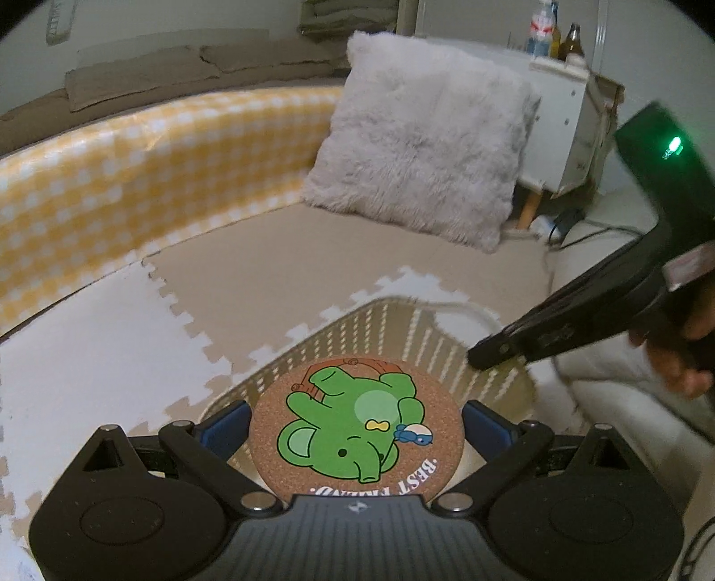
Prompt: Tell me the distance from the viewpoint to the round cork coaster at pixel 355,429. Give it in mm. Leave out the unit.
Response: 126

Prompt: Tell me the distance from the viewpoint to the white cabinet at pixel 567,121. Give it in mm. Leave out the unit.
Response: 434

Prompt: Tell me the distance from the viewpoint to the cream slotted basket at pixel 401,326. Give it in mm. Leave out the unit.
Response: 255

